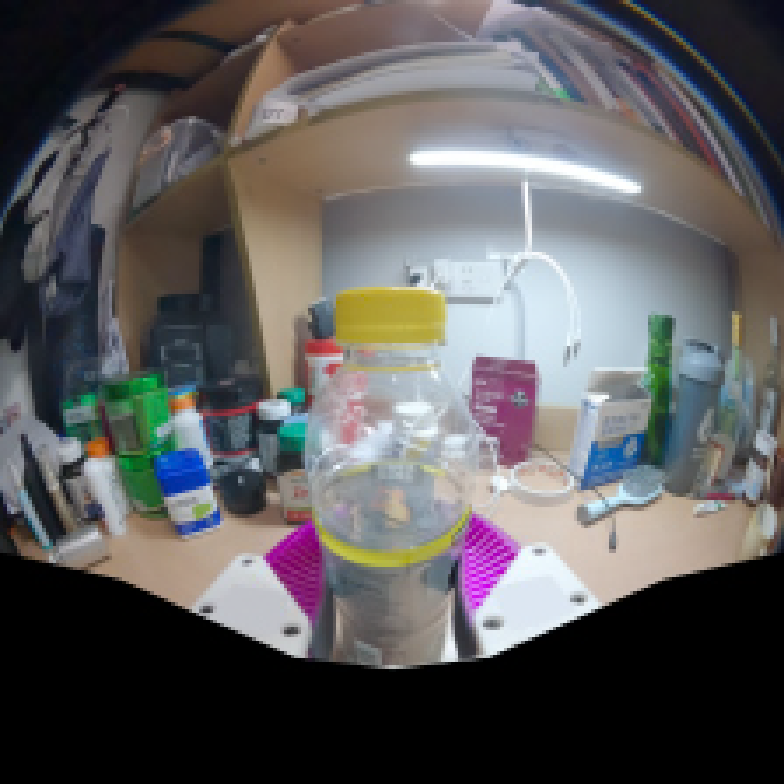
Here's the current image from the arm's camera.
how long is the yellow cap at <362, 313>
around 3 centimeters
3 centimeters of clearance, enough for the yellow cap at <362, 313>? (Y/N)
Y
